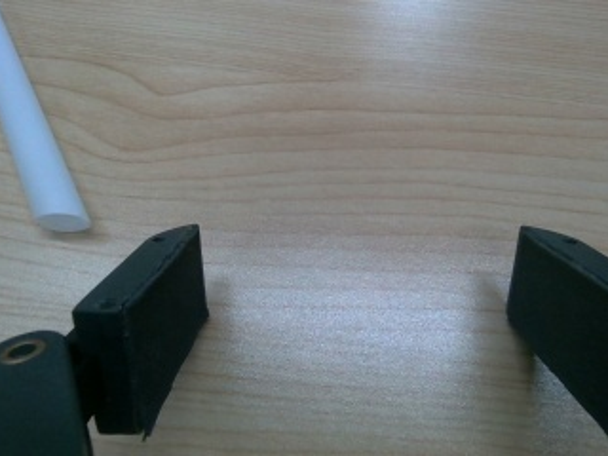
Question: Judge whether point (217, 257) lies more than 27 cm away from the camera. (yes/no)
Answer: No.

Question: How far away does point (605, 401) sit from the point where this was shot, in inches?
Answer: 2.5

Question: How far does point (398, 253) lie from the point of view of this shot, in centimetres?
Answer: 11.2

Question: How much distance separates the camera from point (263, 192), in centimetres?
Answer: 12.3

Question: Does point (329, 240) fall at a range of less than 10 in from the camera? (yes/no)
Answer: Yes.

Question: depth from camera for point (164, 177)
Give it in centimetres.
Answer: 12.6

